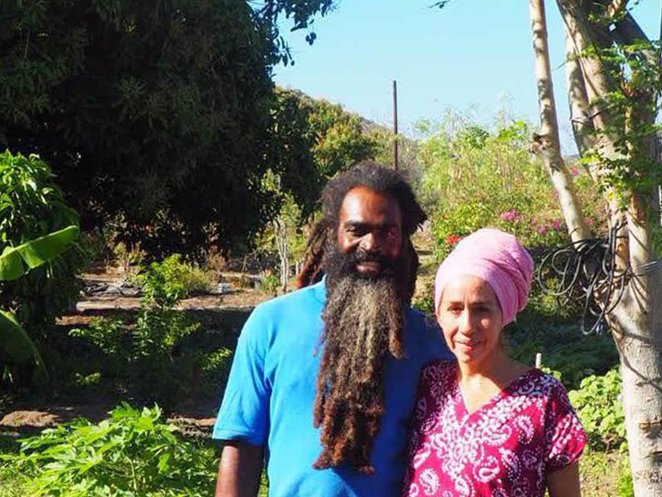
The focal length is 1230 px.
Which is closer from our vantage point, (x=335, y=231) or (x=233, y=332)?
(x=335, y=231)

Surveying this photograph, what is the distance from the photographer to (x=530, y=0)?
456 cm

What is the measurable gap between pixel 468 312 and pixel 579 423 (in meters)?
0.37

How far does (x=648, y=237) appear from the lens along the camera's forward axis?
13.8ft

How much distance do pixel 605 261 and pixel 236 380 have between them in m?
1.81

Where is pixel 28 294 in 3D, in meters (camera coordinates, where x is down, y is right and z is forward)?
(0.48, -3.08, 12.56)

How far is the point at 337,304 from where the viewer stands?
124 inches

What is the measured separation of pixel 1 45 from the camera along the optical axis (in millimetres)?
14407

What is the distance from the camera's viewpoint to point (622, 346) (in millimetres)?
4212

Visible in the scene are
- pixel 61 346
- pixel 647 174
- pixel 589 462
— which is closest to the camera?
pixel 647 174

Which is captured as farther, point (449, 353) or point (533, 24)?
point (533, 24)

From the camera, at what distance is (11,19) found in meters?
14.0

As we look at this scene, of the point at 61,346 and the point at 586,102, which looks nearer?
the point at 586,102

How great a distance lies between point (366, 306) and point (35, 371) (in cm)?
988

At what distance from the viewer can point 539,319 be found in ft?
60.1

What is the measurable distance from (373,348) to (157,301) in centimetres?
1017

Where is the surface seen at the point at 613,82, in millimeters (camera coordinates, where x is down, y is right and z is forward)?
(-557, 953, 4174)

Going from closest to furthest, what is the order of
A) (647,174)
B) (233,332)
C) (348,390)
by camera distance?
1. (348,390)
2. (647,174)
3. (233,332)

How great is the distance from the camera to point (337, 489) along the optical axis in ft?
9.88

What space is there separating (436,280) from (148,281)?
9887mm

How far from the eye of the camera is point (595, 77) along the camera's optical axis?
4195 mm

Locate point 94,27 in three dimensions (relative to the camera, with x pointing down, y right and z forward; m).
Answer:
(-2.72, -2.92, 15.44)

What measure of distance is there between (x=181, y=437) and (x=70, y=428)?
1.70 meters
